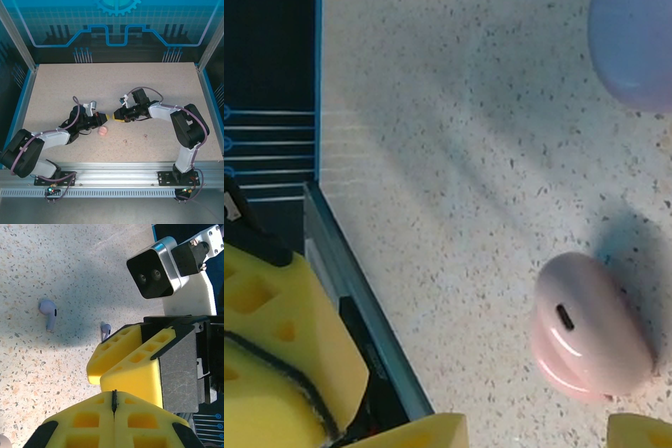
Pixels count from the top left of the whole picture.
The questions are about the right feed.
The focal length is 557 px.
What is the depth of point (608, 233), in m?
0.193
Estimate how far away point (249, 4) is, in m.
0.564
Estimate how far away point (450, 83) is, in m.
0.293
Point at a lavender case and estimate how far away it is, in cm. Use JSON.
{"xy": [669, 13], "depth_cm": 13.4}
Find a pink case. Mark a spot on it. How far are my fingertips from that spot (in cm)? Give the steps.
Where the fingertips would meet: at (536, 440), depth ≈ 9.3 cm
Pink case: at (590, 330), depth ≈ 16.8 cm
Ahead = object depth - fingertip depth = 16.8 - 9.3 = 7.5 cm
Right of the fingertips ≈ 1.8 cm
Down from the fingertips ≈ -0.5 cm
Total distance = √(ahead² + right² + down²) = √(7.5² + 1.8² + (-0.5)²) = 7.7 cm
